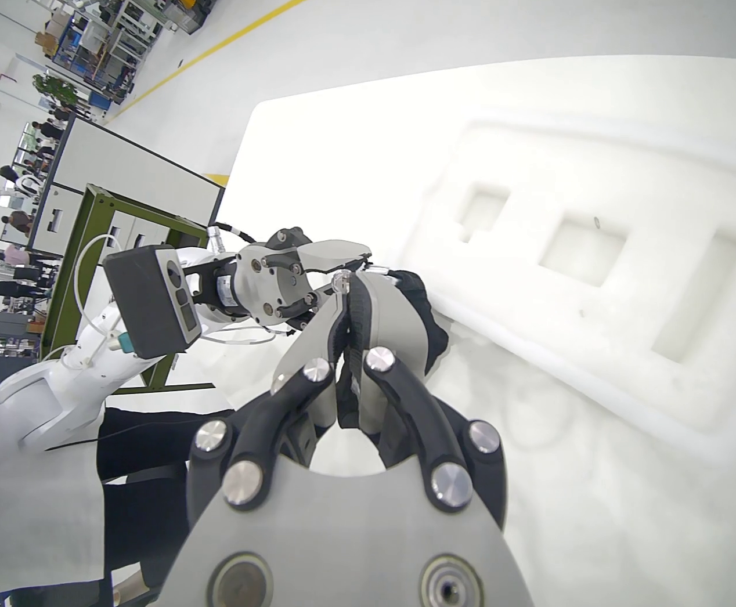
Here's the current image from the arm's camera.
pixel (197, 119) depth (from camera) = 2.57 meters
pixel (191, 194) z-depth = 1.81 meters
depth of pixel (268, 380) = 0.46 meters
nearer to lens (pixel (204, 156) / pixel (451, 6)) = pixel (451, 6)
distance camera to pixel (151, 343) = 0.19 meters
